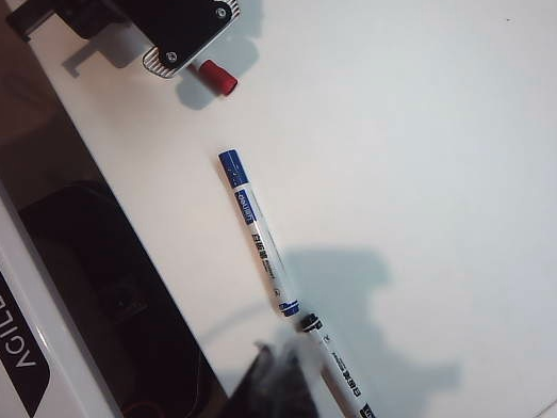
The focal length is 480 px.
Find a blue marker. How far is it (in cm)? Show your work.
Pixel: (251, 214)
Endpoints: (225, 151), (293, 315)
Size in pixels = √((293 − 225)² + (315 − 151)²) = 178 px
Physical size ≈ 14.4 cm
Depth = focal length × physical size ÷ size in pixels = 480 × 14.4 ÷ 178 = 38.8 cm
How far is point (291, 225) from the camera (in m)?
0.414
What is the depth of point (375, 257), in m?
0.419
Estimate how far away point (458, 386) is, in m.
0.408
